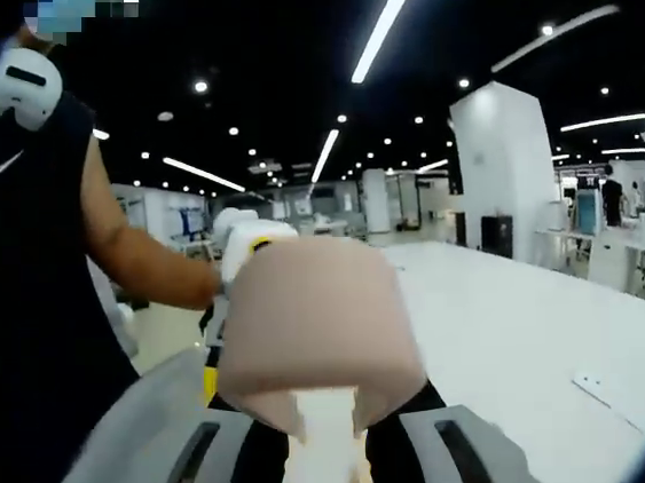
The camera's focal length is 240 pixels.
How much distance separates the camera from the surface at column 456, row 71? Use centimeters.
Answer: Approximately 224.8 cm.
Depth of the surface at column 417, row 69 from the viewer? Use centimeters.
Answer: 235.7 cm or so.
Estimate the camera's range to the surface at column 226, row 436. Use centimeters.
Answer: The surface at column 226, row 436 sits about 4.6 cm away.
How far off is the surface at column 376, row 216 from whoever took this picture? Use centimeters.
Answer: The depth is 595.2 cm.
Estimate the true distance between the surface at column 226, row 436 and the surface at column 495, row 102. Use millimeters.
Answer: About 3315 mm apart.
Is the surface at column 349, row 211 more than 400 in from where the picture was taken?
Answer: Nope
